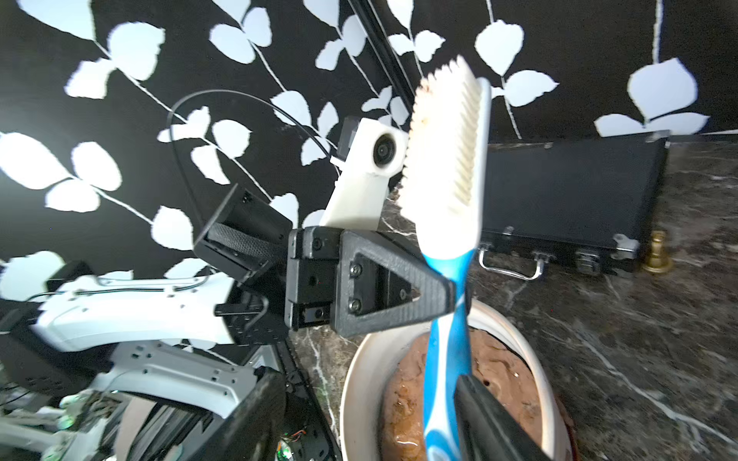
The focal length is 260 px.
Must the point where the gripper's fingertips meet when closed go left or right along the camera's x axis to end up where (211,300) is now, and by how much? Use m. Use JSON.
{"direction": "left", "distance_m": 0.149}

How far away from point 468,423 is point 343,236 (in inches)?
3.95

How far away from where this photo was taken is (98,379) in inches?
11.85

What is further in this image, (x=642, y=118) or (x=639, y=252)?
(x=642, y=118)

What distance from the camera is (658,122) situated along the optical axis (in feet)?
1.387

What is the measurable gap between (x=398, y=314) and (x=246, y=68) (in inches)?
25.34

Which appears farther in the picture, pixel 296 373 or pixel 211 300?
pixel 296 373

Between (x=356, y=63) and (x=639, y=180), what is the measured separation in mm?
616

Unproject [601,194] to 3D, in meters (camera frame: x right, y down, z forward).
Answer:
(0.335, -0.057, 0.367)

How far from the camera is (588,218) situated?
14.03 inches

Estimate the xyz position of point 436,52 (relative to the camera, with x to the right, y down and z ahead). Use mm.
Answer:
(165, -403, 602)

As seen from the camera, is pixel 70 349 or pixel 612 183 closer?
pixel 70 349

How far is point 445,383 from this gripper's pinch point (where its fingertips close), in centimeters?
3.4

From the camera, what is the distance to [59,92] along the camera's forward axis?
17.78 inches

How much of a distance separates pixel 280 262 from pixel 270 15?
1.963 ft

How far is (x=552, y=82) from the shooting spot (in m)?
0.486

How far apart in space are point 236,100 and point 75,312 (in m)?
0.482

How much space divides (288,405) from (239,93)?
61.4cm

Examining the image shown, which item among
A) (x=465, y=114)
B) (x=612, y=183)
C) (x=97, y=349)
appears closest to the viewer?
(x=465, y=114)

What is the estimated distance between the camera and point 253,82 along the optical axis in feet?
1.901

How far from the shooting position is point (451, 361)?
0.106m

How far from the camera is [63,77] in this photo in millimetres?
450

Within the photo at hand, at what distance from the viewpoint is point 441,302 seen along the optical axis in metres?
0.109

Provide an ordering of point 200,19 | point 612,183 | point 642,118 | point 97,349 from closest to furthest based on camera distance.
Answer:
point 97,349 < point 612,183 < point 642,118 < point 200,19

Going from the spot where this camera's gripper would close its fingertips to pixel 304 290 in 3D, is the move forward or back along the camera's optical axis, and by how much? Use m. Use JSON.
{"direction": "forward", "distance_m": 0.057}

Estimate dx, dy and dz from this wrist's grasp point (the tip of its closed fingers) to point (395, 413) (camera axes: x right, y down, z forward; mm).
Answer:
(36, 145, 212)

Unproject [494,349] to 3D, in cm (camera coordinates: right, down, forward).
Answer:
(14.1, 11.4, 28.3)
